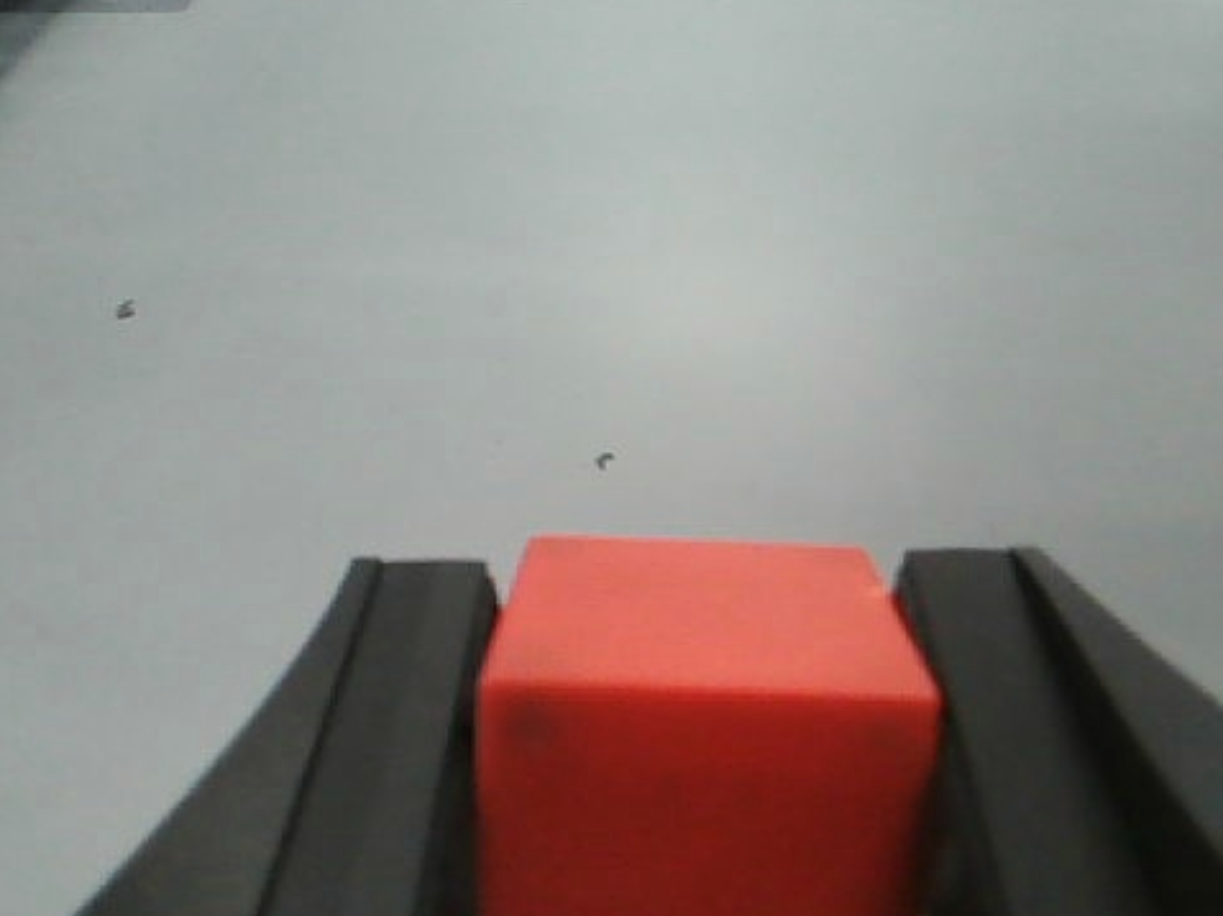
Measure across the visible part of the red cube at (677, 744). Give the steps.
Physical size ≈ 3.6 cm
Edge pixels: (477, 744), (937, 744)
Apparent size = 937 − 477 = 460 px
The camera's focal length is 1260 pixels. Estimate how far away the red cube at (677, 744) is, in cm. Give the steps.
Distance = focal length × physical size / apparent size = 1260 × 3.6 / 460 = 9.9 cm
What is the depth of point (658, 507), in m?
1.460
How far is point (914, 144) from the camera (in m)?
1.761
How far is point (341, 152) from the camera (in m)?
1.925
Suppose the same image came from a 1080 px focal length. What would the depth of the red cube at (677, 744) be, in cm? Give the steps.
Distance = focal length × physical size / apparent size = 1080 × 3.6 / 460 = 8.5 cm
